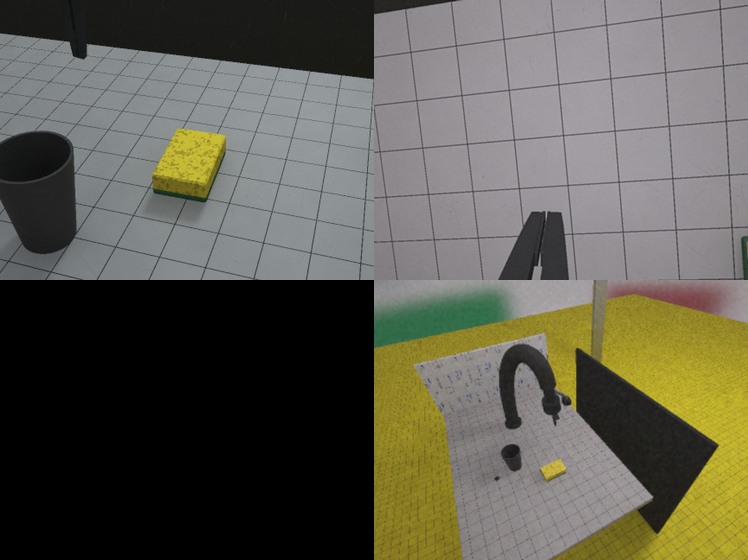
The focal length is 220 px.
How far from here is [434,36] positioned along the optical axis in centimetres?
21.1

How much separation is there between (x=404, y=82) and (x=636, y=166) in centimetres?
23.8

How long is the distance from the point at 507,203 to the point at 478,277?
84mm

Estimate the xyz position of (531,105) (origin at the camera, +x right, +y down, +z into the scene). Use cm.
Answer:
(-2.7, -3.2, 20.6)

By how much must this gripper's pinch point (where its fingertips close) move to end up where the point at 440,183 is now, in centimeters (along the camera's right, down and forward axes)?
(-11.2, -0.3, 8.7)

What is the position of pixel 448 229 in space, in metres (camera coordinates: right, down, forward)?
(-0.114, 0.090, 0.222)

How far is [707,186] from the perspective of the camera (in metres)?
0.194

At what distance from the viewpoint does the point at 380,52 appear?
218 millimetres

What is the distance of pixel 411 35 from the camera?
214 mm

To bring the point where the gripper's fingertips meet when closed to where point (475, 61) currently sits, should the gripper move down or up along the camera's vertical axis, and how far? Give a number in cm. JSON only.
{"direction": "up", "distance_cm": 12.1}

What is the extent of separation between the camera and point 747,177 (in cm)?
19.1

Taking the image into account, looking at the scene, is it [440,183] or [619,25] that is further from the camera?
[440,183]

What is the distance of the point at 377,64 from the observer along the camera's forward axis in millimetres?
219

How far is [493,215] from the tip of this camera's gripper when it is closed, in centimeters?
10.6

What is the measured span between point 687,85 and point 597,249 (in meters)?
0.169

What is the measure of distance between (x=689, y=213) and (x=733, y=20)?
170 mm

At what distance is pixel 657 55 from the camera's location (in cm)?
19.2

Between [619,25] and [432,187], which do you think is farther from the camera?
[432,187]

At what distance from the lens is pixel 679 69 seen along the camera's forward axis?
7.52 inches

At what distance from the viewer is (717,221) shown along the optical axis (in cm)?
19.6

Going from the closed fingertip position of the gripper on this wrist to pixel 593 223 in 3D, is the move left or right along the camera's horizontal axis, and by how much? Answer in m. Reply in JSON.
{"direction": "right", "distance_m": 0.039}

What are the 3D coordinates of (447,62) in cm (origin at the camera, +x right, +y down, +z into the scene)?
(-10.9, -7.4, 21.2)

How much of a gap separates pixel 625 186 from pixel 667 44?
130mm

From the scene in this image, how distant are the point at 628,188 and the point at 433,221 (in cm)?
19.6
